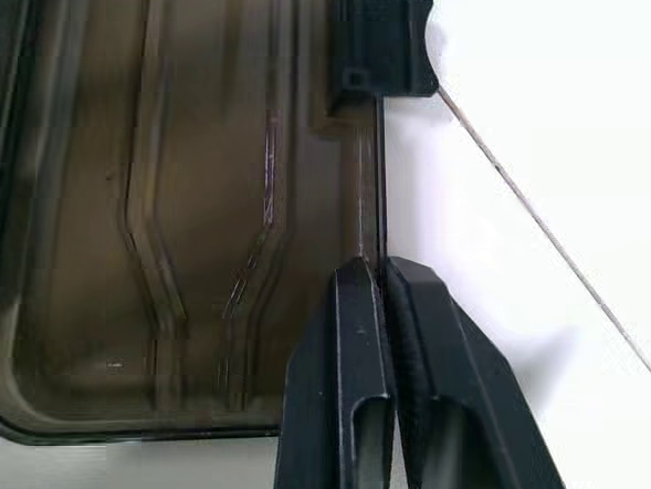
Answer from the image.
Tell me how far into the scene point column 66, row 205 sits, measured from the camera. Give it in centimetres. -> Somewhere near 9.6 centimetres.
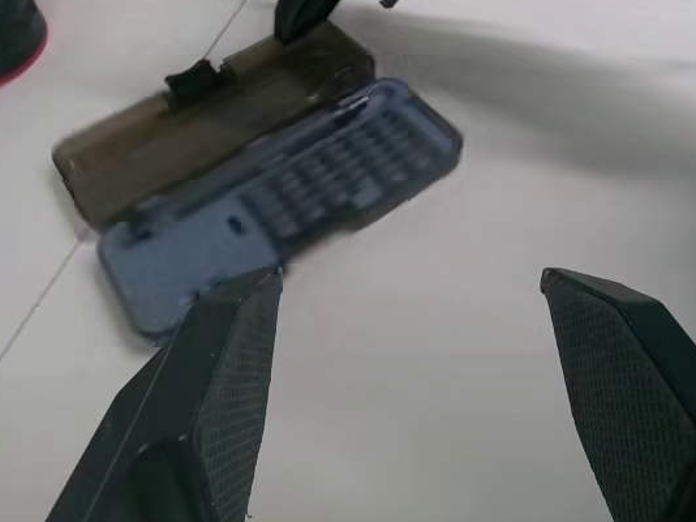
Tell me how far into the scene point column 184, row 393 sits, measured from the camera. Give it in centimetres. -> Somewhere near 6.4 centimetres.
